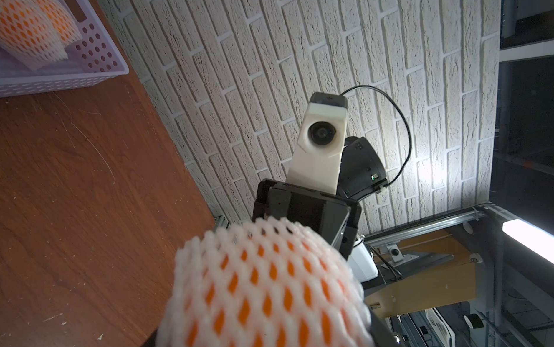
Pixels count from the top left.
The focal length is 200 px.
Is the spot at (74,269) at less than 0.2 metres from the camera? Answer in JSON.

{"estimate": false}

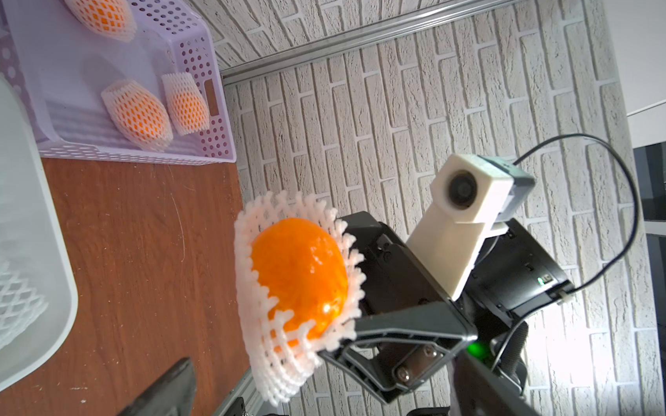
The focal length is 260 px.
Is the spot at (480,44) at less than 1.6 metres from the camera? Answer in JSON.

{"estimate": true}

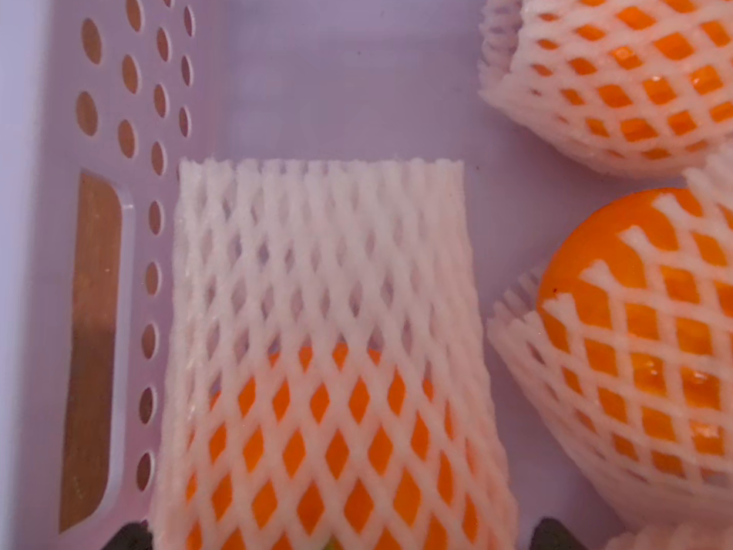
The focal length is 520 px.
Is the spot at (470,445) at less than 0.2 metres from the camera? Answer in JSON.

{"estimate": true}

